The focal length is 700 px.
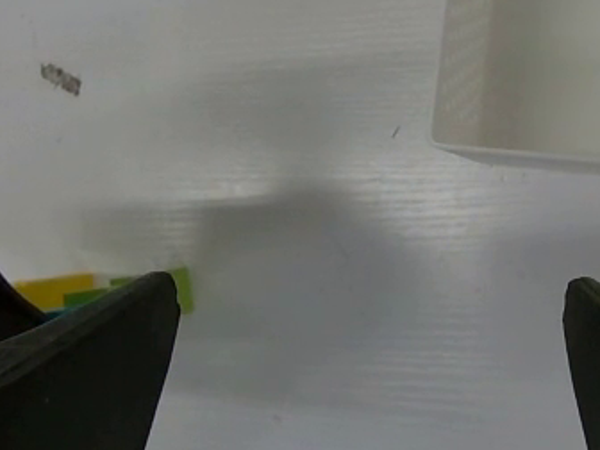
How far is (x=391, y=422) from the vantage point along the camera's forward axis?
350 mm

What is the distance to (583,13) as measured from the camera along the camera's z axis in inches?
12.04

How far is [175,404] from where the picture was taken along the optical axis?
40.0 centimetres

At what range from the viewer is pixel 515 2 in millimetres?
318

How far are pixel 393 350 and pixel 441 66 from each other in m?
0.143

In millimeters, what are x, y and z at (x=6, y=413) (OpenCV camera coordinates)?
(-36, 23, 92)

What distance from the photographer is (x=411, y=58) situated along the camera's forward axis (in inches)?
13.40

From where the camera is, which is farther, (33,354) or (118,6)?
(118,6)

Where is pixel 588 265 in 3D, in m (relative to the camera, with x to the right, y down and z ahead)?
(0.133, 0.019, 0.310)

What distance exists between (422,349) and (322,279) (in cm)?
6.2

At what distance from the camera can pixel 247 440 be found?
38.3 cm

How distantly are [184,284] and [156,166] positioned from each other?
67 mm

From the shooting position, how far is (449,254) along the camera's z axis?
1.102 ft

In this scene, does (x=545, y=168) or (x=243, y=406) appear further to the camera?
(x=243, y=406)

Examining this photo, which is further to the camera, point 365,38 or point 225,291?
point 225,291

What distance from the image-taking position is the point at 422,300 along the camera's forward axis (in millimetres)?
342

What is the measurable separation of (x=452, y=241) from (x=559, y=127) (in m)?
0.074

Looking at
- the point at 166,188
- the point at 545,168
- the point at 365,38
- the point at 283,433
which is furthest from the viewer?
the point at 166,188

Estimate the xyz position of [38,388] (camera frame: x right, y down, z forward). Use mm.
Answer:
(-35, 22, 99)

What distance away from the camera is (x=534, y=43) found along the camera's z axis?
31.5 cm

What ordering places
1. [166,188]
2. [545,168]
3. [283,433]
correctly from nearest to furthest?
[545,168] < [283,433] < [166,188]

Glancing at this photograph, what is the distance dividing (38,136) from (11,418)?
367 mm

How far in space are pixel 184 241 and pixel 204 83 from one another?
0.087 metres
